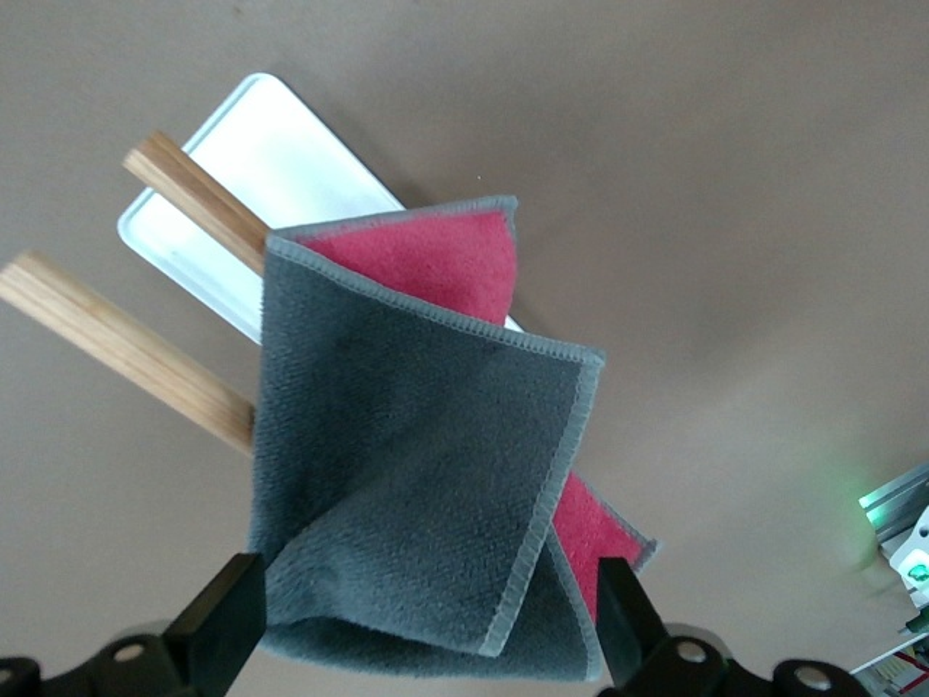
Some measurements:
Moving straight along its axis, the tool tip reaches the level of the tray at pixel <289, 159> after 11.0 cm.
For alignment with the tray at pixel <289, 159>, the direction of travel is left.
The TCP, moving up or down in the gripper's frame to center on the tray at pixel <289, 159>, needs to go 14.4 cm up.
